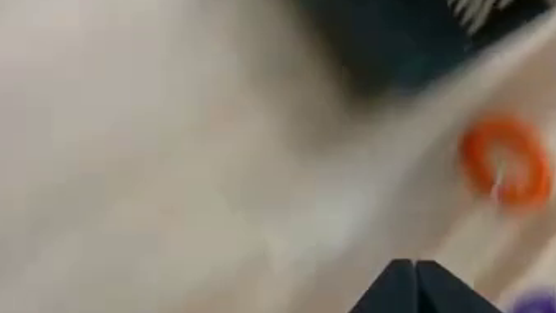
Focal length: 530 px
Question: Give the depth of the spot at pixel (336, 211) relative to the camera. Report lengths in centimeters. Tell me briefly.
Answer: From where the picture was taken, the spot at pixel (336, 211) is about 24.6cm away.

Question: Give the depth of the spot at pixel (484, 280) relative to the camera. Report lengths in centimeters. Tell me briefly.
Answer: From where the picture was taken, the spot at pixel (484, 280) is about 25.5cm away.

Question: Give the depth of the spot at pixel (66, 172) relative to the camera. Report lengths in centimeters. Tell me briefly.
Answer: From where the picture was taken, the spot at pixel (66, 172) is about 22.4cm away.

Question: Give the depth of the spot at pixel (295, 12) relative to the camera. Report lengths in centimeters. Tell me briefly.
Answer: From where the picture was taken, the spot at pixel (295, 12) is about 26.8cm away.

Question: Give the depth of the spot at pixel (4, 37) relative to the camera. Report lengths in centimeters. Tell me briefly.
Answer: From where the picture was taken, the spot at pixel (4, 37) is about 23.2cm away.

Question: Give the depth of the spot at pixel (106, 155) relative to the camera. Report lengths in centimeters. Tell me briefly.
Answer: From where the picture was taken, the spot at pixel (106, 155) is about 22.9cm away.

